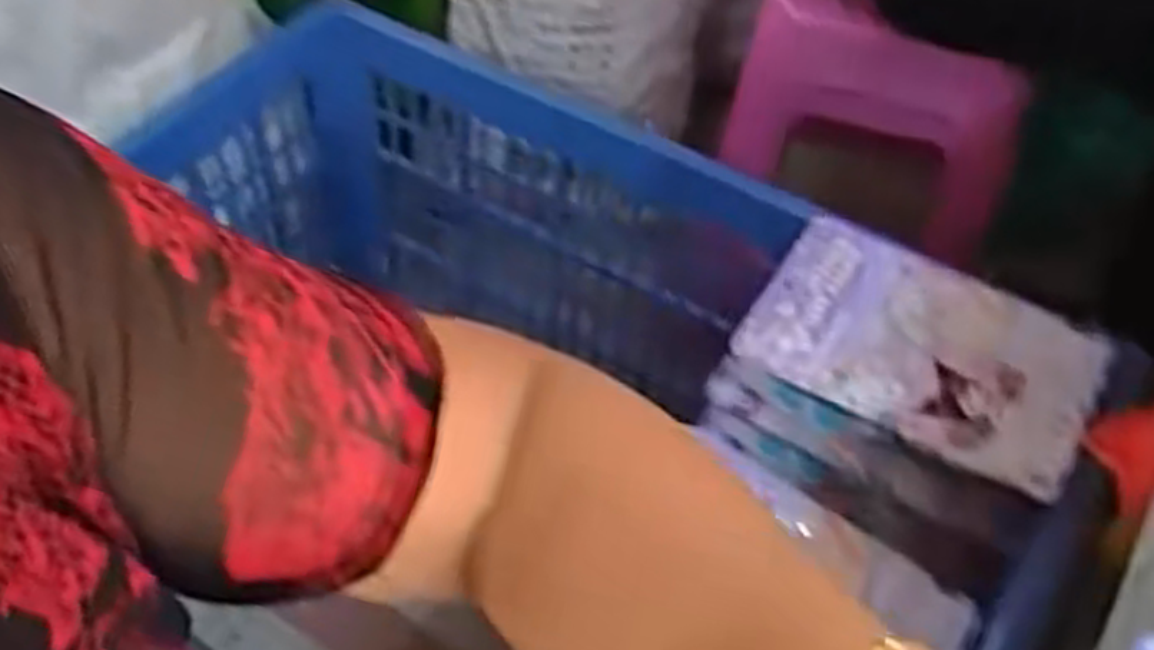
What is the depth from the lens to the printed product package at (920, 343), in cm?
85.8
